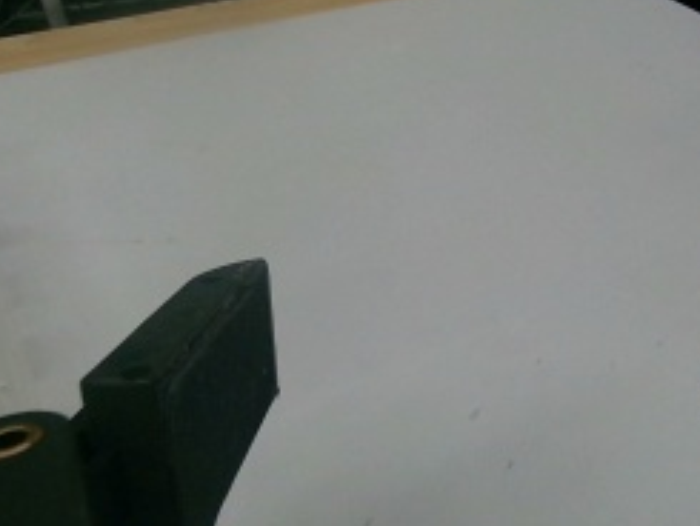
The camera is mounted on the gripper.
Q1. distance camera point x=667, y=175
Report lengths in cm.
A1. Approximately 32 centimeters.

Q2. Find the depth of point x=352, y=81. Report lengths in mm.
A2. That's 380 millimeters.

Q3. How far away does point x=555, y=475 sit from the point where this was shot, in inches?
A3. Close to 8 inches.

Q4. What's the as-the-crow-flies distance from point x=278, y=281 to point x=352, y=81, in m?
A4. It comes to 0.17 meters.

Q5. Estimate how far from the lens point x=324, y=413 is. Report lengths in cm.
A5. Around 22 centimeters.

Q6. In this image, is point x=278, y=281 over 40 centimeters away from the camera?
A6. no

